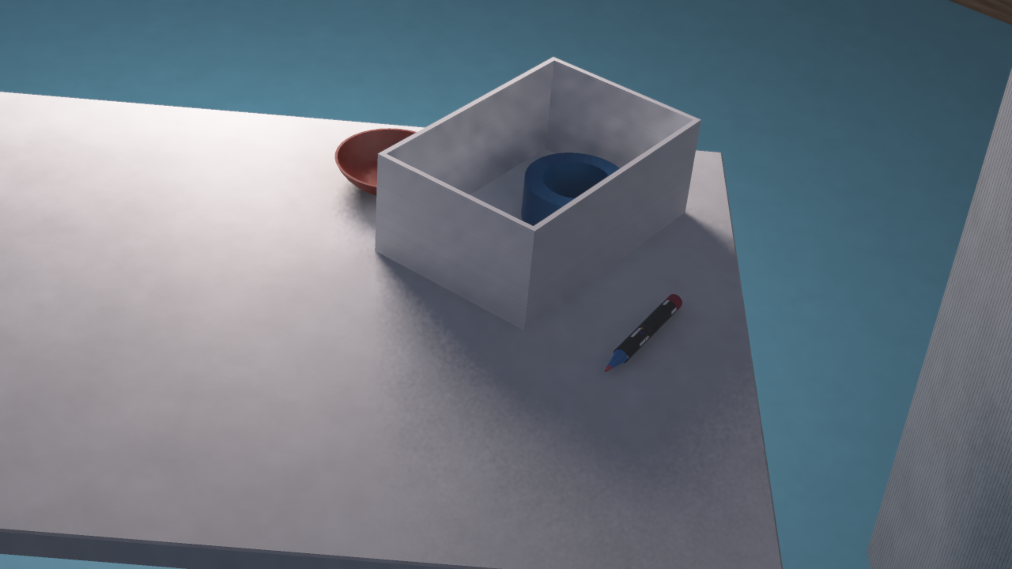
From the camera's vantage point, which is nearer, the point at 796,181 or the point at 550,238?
the point at 550,238

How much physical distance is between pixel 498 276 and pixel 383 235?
153 millimetres

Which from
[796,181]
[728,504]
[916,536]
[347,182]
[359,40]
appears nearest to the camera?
[728,504]

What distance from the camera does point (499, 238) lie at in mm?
1512

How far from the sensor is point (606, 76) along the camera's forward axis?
3.38 m

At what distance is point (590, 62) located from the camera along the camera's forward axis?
343.1cm

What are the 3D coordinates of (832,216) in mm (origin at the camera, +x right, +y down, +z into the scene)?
(629, -130, 2987)

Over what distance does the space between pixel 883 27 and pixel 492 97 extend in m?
2.23

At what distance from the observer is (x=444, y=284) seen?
1.59 metres

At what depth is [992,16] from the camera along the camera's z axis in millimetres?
3775

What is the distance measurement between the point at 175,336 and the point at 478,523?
37.7cm

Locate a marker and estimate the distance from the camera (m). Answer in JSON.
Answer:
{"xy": [645, 331], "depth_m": 1.536}

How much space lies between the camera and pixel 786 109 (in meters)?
3.32

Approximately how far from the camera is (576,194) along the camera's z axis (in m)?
1.75

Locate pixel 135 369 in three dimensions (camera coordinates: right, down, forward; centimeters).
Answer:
(-34.8, 8.0, 145.4)

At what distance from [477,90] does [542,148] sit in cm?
148.6

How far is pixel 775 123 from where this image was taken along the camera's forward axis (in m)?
3.27

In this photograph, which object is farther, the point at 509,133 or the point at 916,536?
the point at 916,536
